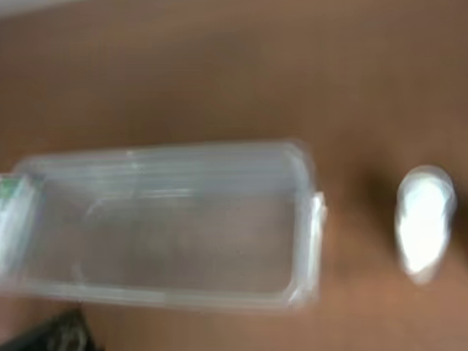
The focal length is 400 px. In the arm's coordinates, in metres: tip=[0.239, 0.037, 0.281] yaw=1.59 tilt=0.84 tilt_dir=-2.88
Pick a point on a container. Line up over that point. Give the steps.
Container: pixel (177, 226)
Where the gripper would land: (363, 337)
Offset right in the picture: about -0.200 m
Offset up in the picture: about 0.115 m
Picture right, in the arm's axes = (cos(yaw), sin(yaw)) = (cos(1.59), sin(1.59)) = (-0.019, 1.000)
Picture up, in the arm's axes = (-sin(yaw), cos(yaw)) = (-1.000, -0.019)
Move = offset right * picture right + offset up * picture up = -0.200 * (-0.019, 1.000) + 0.115 * (-1.000, -0.019) = (-0.111, -0.202) m
Target = tip + move = (0.239, 0.037) + (-0.111, -0.202) = (0.128, -0.165) m
Distance to move = sqrt((-0.111)^2 + (-0.202)^2) = 0.230 m
Lined up before moving (within 0.02 m)? 0.230 >= 0.02, so no
